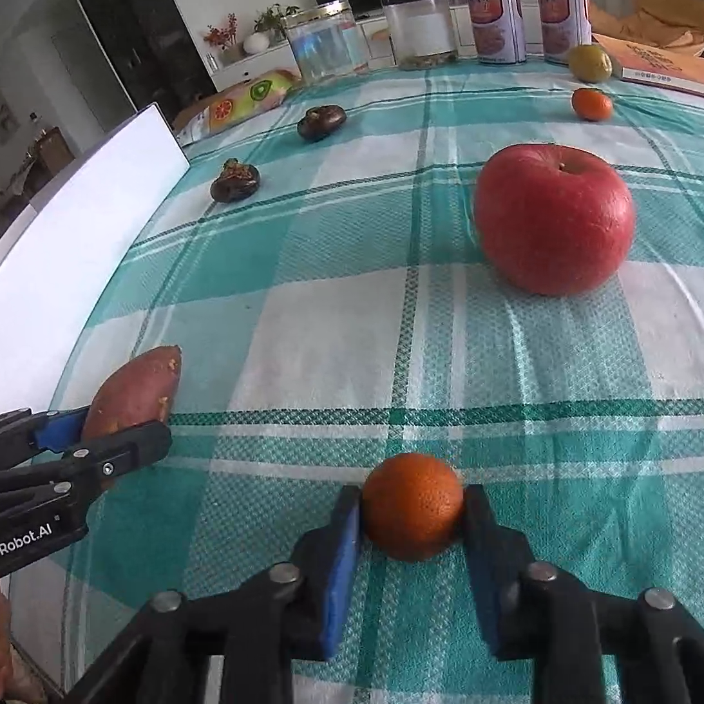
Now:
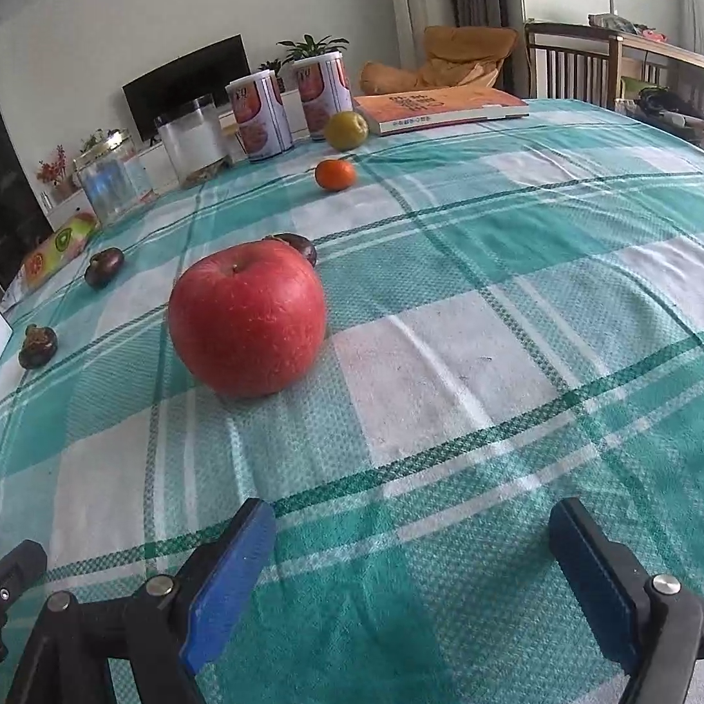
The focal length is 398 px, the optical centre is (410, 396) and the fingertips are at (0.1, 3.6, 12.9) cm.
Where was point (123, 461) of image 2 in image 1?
[363, 315]
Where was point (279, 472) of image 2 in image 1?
[566, 374]
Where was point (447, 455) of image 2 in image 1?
out of view
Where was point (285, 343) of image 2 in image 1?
[608, 257]
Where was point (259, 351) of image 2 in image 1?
[585, 255]
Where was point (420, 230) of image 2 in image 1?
[681, 191]
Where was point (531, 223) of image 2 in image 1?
out of view
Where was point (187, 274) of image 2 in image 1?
[509, 156]
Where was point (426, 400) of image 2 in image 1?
[696, 354]
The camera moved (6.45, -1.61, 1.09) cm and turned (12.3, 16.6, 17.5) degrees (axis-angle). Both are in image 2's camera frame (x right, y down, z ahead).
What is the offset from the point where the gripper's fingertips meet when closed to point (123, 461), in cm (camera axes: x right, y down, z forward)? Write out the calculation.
Match in image 1: (363, 315)
Lens distortion: too large to triangulate
Depth ≈ 15.3 cm
Right of the camera ≈ -13.8 cm
Down from the camera ≈ 3.1 cm
From the fingertips = (right, down, depth) - fingertips = (-13.8, 3.1, 15.3) - (0.1, 3.6, 12.9) = (-13.9, -0.5, 2.4) cm
Between the fingers? no
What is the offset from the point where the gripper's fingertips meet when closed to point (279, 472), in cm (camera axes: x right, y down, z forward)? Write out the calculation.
Match in image 1: (566, 374)
Lens distortion: too large to triangulate
Depth ≈ 14.1 cm
Right of the camera ≈ -4.9 cm
Down from the camera ≈ 2.8 cm
From the fingertips = (right, down, depth) - fingertips = (-4.9, 2.8, 14.1) - (0.1, 3.6, 12.9) = (-5.0, -0.8, 1.2) cm
Between the fingers? maybe
